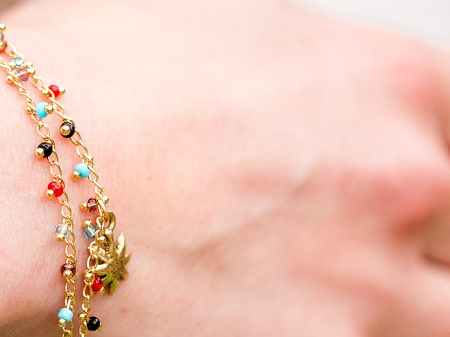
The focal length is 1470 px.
How long do you think the gold flower charm at x=110, y=256 is (metres)?

0.011 m.

If you measured straight from the beaded bracelet at x=70, y=315 to the gold flower charm at x=110, y=256 with a ruler, what would you get (metres)?

0.010 m.

At what distance from the camera does the gold flower charm at x=110, y=256 appear (metres)?

0.208 m.

